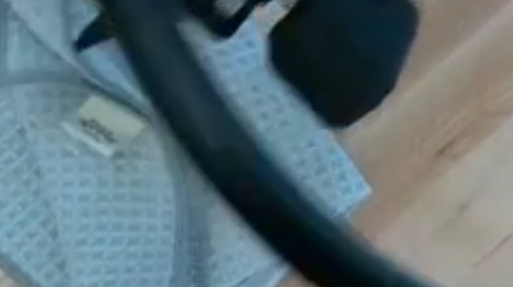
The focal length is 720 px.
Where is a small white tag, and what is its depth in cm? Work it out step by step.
Pixel: (103, 125)
Endpoints: (83, 103), (126, 145)
Size in pixels = sqrt((126 - 83)**2 + (145 - 103)**2) = 60 px
Actual size ~ 2.9 cm
Distance = focal length * actual size / size in pixels = 720 * 2.9 / 60 = 34.8 cm
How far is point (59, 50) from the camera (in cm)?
33.4
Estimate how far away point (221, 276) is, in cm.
33.7
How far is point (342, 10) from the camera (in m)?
0.209
